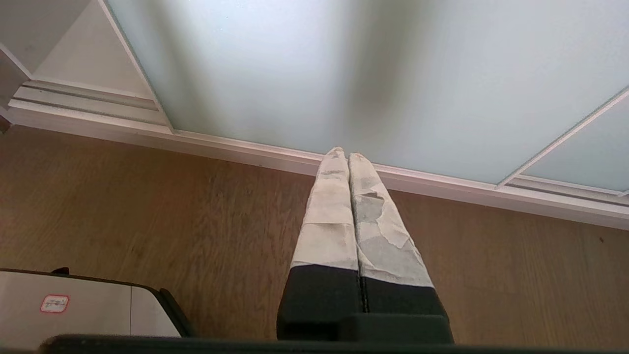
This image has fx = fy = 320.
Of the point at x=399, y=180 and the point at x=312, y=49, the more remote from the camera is the point at x=399, y=180.
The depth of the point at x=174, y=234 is 75.0 centimetres.
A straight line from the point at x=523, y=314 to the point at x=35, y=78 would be 137.8 centimetres long.
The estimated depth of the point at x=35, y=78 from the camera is 82.5 centimetres.
